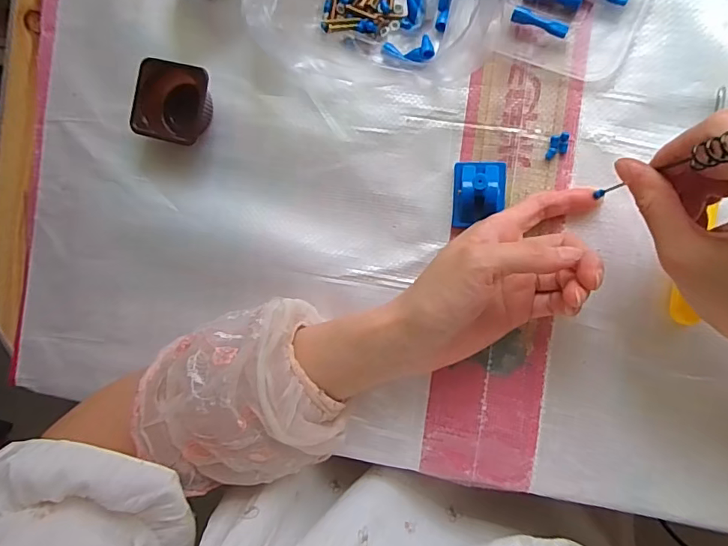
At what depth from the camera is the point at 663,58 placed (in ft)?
1.017

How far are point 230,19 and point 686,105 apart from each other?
32.1 centimetres

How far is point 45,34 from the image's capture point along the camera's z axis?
38.8cm

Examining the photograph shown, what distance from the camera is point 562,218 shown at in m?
0.321

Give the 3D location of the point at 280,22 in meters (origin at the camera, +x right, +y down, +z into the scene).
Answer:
(-0.058, -0.176, 0.340)

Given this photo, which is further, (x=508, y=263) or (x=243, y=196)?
(x=243, y=196)

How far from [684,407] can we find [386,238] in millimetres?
222

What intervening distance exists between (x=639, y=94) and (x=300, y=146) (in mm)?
230

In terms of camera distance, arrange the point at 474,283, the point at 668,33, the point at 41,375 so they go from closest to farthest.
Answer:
the point at 474,283 → the point at 668,33 → the point at 41,375

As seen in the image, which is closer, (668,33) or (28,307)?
(668,33)

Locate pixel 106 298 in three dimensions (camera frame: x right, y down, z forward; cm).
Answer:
(-20.3, 2.0, 38.4)

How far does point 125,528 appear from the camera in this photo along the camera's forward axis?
30.0 cm

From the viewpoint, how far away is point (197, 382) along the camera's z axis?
0.279m

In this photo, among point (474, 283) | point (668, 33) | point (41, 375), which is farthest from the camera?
point (41, 375)

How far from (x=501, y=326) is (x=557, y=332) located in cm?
4.4

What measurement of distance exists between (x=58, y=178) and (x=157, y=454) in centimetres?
23.4

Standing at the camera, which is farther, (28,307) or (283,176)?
(28,307)

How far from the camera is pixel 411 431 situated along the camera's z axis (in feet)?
1.118

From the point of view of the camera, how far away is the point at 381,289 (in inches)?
13.37

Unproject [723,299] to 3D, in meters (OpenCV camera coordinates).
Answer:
(0.177, 0.013, 0.237)

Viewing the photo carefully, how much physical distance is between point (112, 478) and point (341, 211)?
0.217 m

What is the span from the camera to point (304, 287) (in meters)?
0.349

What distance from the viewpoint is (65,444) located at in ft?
0.932
